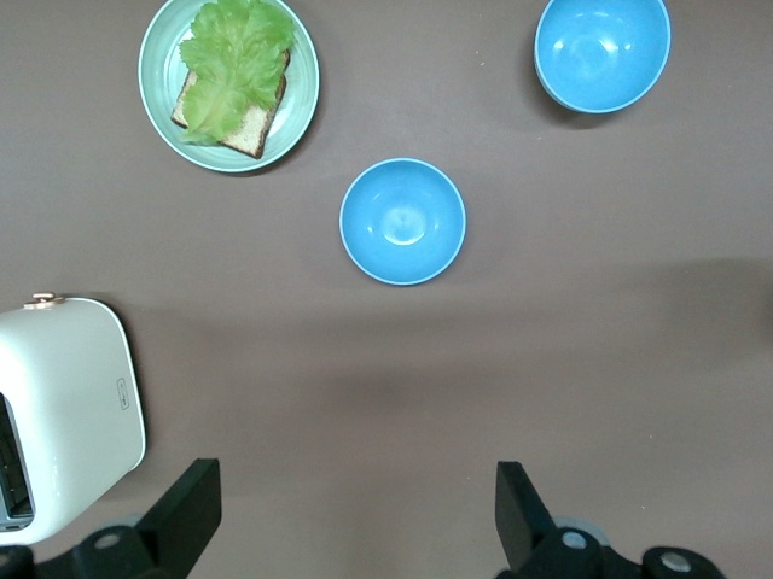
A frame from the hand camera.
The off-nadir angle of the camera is 9 deg.
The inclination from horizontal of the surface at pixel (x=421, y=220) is 12 deg.
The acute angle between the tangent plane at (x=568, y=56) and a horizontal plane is 5 deg.
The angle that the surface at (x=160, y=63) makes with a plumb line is 63 deg.
